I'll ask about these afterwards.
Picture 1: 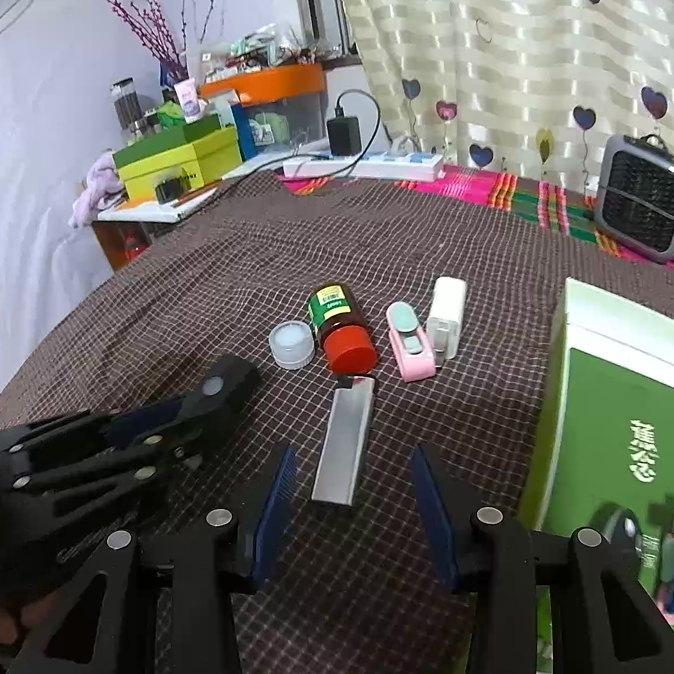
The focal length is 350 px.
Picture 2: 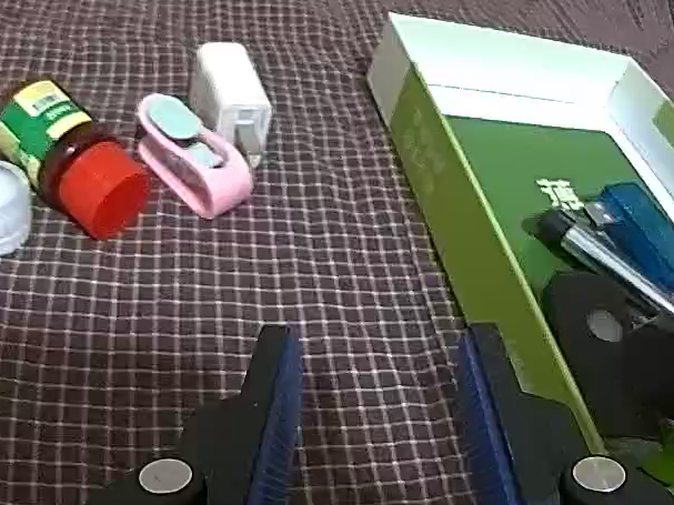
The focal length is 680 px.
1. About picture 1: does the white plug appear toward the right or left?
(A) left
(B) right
(B)
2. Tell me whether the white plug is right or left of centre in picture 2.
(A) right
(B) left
(B)
